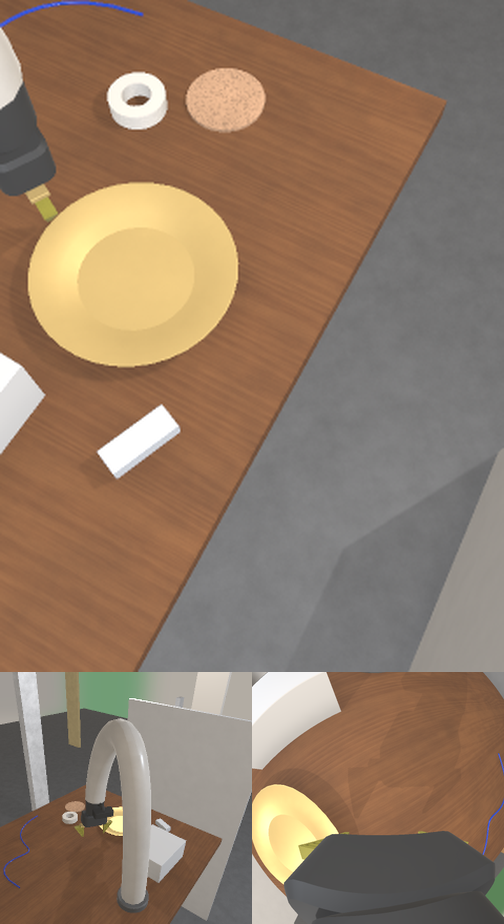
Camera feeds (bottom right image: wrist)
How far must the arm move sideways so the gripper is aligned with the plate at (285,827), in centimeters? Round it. left 14
